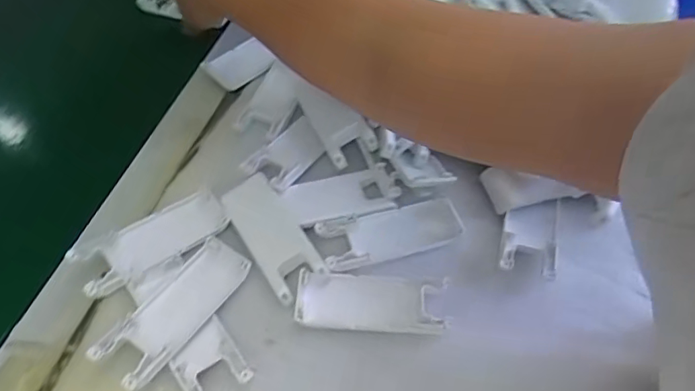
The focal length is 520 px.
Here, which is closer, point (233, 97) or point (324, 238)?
point (324, 238)

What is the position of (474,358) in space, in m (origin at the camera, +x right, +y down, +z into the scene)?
(0.082, 0.105, 0.333)

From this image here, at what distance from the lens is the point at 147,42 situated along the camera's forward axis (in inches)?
24.86

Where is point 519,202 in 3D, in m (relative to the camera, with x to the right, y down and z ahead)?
(0.131, 0.005, 0.393)

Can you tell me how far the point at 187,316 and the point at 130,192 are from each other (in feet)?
0.47

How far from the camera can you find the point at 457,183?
0.39 m

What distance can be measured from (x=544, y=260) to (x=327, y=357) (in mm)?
166

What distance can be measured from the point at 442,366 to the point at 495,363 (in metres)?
0.03

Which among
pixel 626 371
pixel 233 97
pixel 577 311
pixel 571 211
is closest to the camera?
pixel 626 371

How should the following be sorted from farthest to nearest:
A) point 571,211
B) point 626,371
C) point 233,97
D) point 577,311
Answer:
point 233,97 > point 571,211 > point 577,311 > point 626,371

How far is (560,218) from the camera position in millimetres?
389

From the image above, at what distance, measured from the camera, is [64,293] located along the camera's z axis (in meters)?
0.35

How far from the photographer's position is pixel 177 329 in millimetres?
329

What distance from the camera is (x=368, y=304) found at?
13.77 inches

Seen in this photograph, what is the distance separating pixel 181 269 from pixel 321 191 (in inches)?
4.52

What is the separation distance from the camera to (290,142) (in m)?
0.41

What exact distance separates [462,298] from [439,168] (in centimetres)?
10.3

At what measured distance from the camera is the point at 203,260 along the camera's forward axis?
0.35m

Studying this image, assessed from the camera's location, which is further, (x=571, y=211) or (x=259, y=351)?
(x=571, y=211)

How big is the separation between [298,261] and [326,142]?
10.5 cm

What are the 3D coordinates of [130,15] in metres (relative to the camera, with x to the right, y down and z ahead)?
(-0.260, -0.215, 0.617)

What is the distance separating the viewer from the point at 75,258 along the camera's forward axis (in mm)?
348

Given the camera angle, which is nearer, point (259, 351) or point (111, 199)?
point (259, 351)
